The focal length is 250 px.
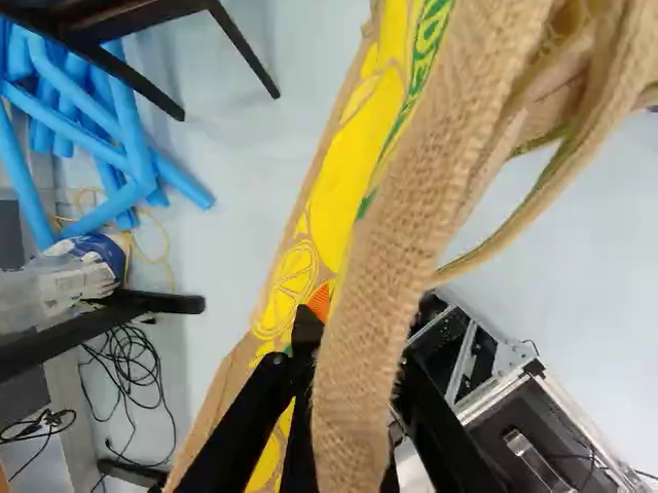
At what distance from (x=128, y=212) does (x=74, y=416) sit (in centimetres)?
104.2

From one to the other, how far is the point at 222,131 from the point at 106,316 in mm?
729

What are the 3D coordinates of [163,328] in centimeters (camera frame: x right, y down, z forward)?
(-71.4, 30.1, 100.2)

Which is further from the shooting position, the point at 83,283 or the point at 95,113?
the point at 83,283

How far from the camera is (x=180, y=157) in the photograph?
2.922 ft

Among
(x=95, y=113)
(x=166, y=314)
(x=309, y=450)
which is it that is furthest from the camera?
(x=166, y=314)

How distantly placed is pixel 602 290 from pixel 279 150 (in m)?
1.246

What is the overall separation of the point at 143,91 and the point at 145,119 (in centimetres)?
24.0

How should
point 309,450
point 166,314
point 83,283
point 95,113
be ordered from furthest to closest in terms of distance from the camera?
point 166,314
point 83,283
point 95,113
point 309,450

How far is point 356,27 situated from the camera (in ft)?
2.560

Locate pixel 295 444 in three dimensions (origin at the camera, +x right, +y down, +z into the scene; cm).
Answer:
(-1.5, 6.8, 8.7)

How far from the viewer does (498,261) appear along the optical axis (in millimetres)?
842

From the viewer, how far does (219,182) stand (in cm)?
89.3

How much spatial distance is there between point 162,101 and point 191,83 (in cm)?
15.3

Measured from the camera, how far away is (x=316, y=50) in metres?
0.804

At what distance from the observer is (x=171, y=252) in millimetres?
948

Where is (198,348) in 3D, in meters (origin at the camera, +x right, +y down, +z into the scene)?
(-0.568, 0.385, 1.002)

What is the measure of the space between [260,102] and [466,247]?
86.8cm

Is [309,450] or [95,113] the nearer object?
[309,450]

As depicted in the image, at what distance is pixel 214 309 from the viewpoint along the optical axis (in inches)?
38.13

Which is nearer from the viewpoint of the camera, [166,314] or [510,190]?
[510,190]

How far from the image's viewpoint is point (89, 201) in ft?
3.021

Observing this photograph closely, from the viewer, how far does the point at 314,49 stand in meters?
0.804
